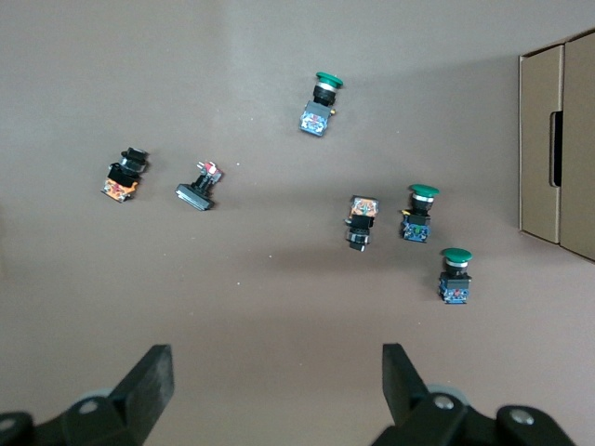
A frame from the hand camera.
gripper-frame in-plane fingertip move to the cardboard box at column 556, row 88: 12 inches right; 7 inches up.
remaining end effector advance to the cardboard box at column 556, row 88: 10 inches.
